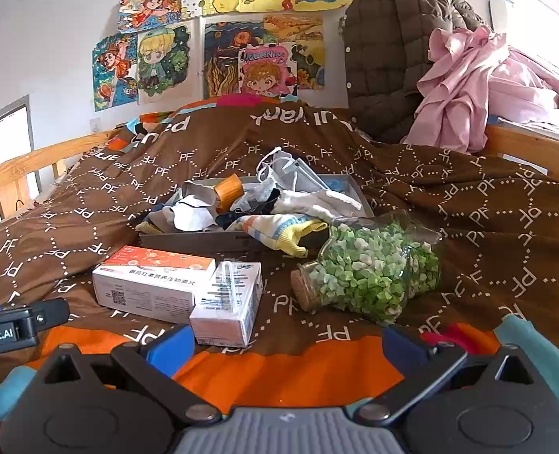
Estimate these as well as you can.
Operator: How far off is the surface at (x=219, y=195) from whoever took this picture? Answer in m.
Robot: The surface at (x=219, y=195) sits about 0.44 meters away.
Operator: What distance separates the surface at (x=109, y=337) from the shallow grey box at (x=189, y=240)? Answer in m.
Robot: Approximately 0.21 meters.
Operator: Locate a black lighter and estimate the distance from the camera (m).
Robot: I don't see any black lighter in this image.
